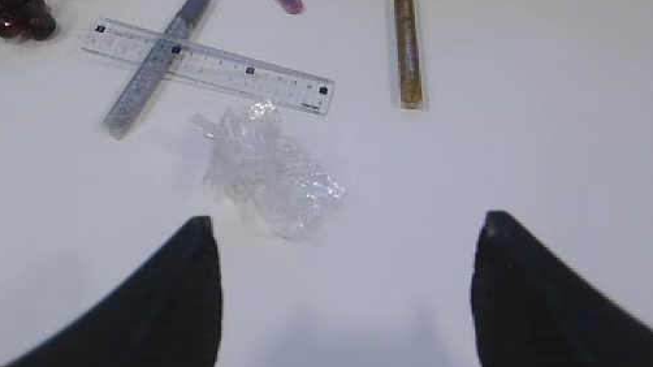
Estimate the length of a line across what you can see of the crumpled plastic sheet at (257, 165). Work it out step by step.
True span ≈ 8.8 cm
Endpoints: (220, 119), (311, 231)
Span in pixels = √((311 - 220)² + (231 - 119)²) = 144 px
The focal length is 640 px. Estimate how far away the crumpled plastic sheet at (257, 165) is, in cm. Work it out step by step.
Distance from the camera = focal length × true span / span in pixels = 640 × 8.8 / 144 = 39.1 cm
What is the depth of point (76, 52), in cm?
43.2
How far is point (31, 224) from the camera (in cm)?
35.6
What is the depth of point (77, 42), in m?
0.437
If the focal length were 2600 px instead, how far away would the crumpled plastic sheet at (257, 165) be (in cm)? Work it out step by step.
Distance from the camera = focal length × true span / span in pixels = 2600 × 8.8 / 144 = 158.9 cm
